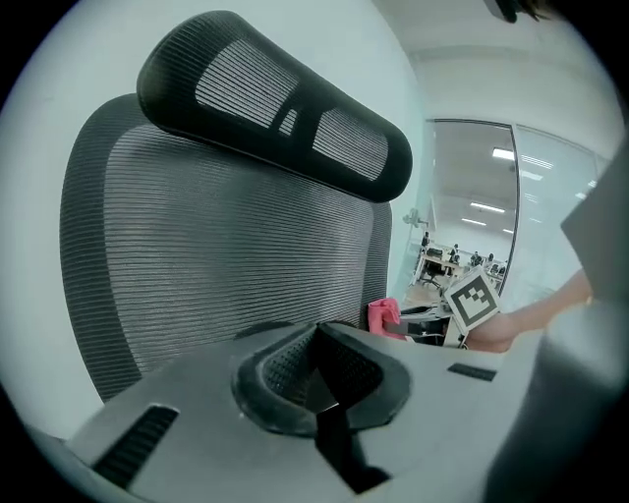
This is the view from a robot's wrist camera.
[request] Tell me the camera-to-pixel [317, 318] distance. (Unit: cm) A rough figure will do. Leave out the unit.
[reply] 20
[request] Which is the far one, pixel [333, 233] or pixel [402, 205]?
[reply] pixel [402, 205]
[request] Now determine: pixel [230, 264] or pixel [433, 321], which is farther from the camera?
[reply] pixel [433, 321]
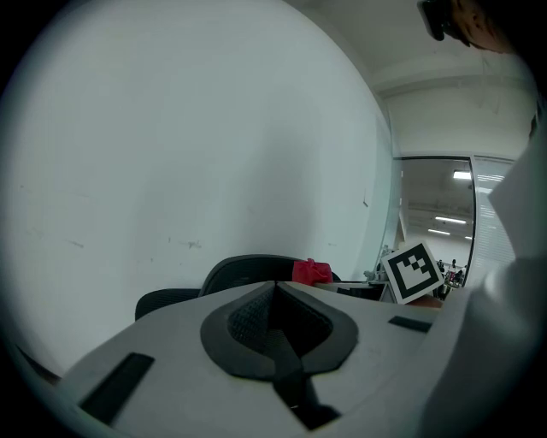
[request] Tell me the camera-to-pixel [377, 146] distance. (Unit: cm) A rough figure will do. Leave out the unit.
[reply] 74
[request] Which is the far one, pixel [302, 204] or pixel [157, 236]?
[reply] pixel [302, 204]
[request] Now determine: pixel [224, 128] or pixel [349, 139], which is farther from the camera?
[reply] pixel [349, 139]
